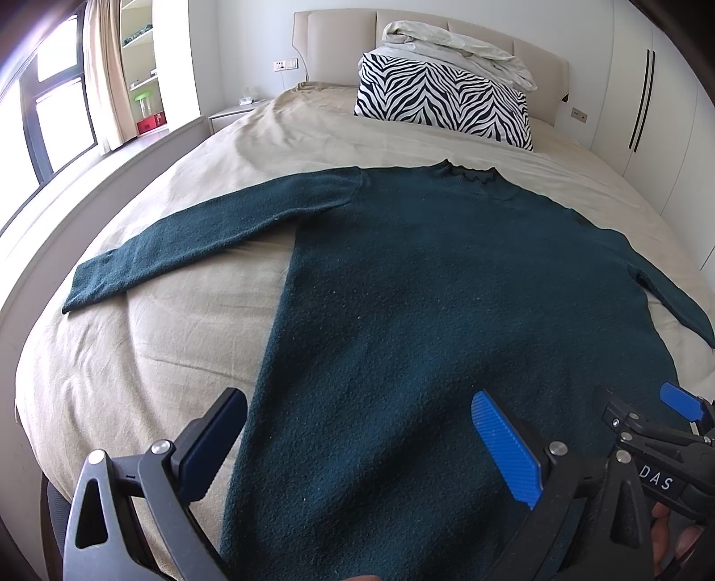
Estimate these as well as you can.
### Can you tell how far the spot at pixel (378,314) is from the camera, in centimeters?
Roughly 22 centimeters from the viewpoint.

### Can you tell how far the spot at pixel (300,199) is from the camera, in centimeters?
Roughly 31 centimeters from the viewpoint.

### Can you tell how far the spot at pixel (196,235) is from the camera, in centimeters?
Roughly 26 centimeters from the viewpoint.

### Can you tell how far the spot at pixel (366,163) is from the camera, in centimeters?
Roughly 41 centimeters from the viewpoint.

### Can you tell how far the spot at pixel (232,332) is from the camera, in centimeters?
Roughly 20 centimeters from the viewpoint.

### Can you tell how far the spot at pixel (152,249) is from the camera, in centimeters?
Roughly 25 centimeters from the viewpoint.

